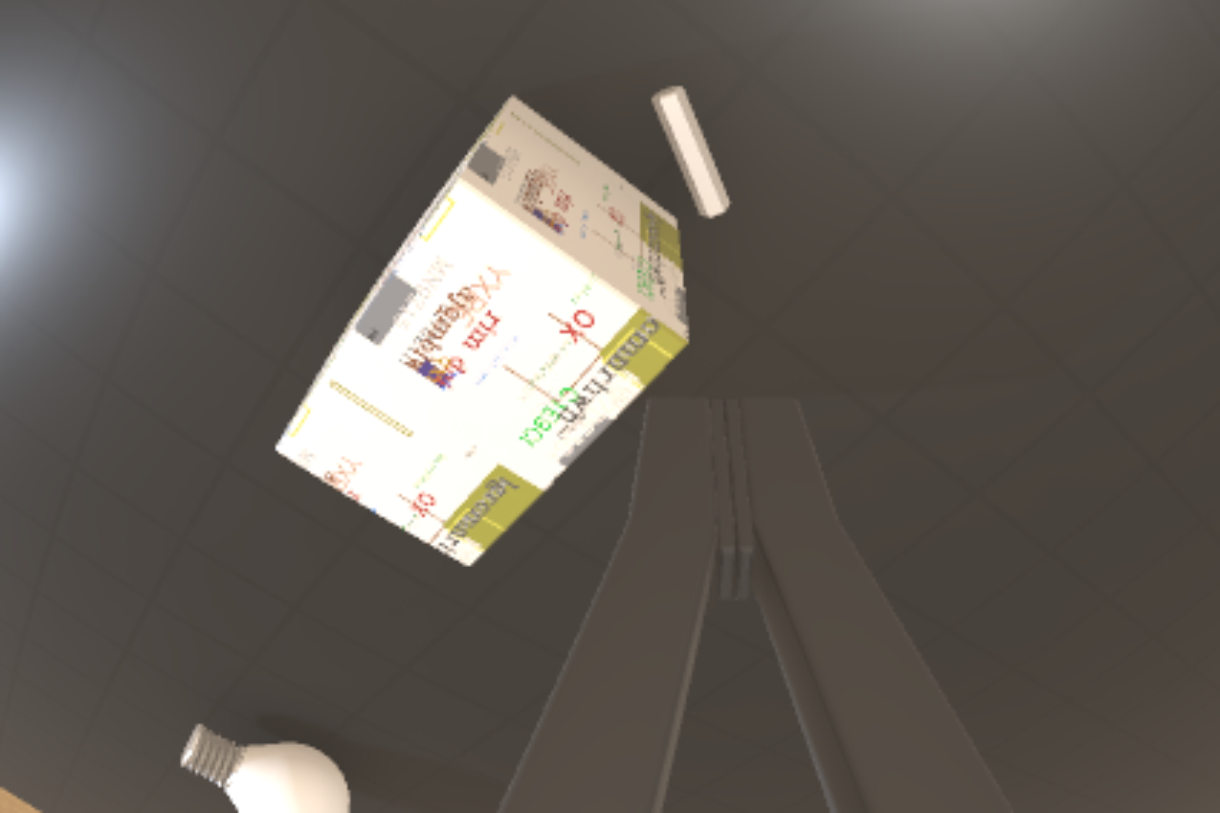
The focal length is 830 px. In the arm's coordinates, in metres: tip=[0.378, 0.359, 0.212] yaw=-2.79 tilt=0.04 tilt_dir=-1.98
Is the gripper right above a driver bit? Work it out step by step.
Driver bit: at (690, 150)
Going straight down, the gripper lands at: (687, 182)
Gap right in the image ≈ 0.000 m
Gap up in the image ≈ 0.012 m
Image right, in the arm's axes = (cos(yaw), sin(yaw)) = (cos(-2.79), sin(-2.79)) = (-0.939, -0.344)
Image up, in the arm's axes = (-sin(yaw), cos(yaw)) = (0.344, -0.939)
Move = gap right × image right + gap up × image up = 0.000 × (-0.939, -0.344) + 0.012 × (0.344, -0.939) = (0.004, -0.011) m
New position = tip + move = (0.378, 0.359) + (0.004, -0.011) = (0.382, 0.348) m
Distance to move = √(0.004² + (-0.011)²) = 0.012 m
Lined up (within 0.02 m)? 0.012 < 0.02, so yes
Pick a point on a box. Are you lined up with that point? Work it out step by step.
Box: at (498, 340)
Going straight down, the gripper lands at: (687, 182)
Gap right in the image ≈ -0.043 m
Gap up in the image ≈ -0.010 m
Image right, in the arm's axes = (cos(yaw), sin(yaw)) = (cos(-2.79), sin(-2.79)) = (-0.939, -0.344)
Image up, in the arm's axes = (-sin(yaw), cos(yaw)) = (0.344, -0.939)
Move = gap right × image right + gap up × image up = -0.043 × (-0.939, -0.344) + (-0.010) × (0.344, -0.939) = (0.037, 0.024) m
New position = tip + move = (0.378, 0.359) + (0.037, 0.024) = (0.415, 0.383) m
Distance to move = √(0.037² + 0.024²) = 0.044 m
Lined up (within 0.02 m)? 0.044 ≥ 0.02, so no
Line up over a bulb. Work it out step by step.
Bulb: at (277, 788)
Going straight down, the gripper lands at: (687, 182)
Gap right in the image ≈ -0.189 m
Gap up in the image ≈ -0.281 m
Image right, in the arm's axes = (cos(yaw), sin(yaw)) = (cos(-2.79), sin(-2.79)) = (-0.939, -0.344)
Image up, in the arm's axes = (-sin(yaw), cos(yaw)) = (0.344, -0.939)
Move = gap right × image right + gap up × image up = -0.189 × (-0.939, -0.344) + (-0.281) × (0.344, -0.939) = (0.081, 0.329) m
New position = tip + move = (0.378, 0.359) + (0.081, 0.329) = (0.459, 0.688) m
Distance to move = √(0.081² + 0.329²) = 0.339 m
Already lined up (within 0.02 m)? 0.339 ≥ 0.02, so no
